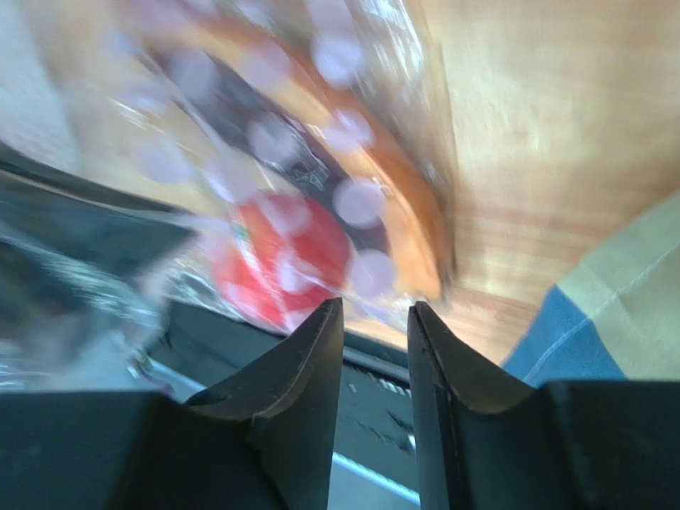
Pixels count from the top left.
the spot at (x=258, y=351) vs the spot at (x=426, y=190) nearer: the spot at (x=426, y=190)
camera depth of the spot at (x=615, y=234): 6.7 in
the spot at (x=336, y=219) camera range: 10.9 in
the spot at (x=476, y=108) range from camera: 9.3 in
Euclidean the spot at (x=615, y=234)–the spot at (x=168, y=193): 14.4 in
the spot at (x=168, y=193) camera range: 16.6 in
camera depth of the spot at (x=435, y=208): 10.6 in
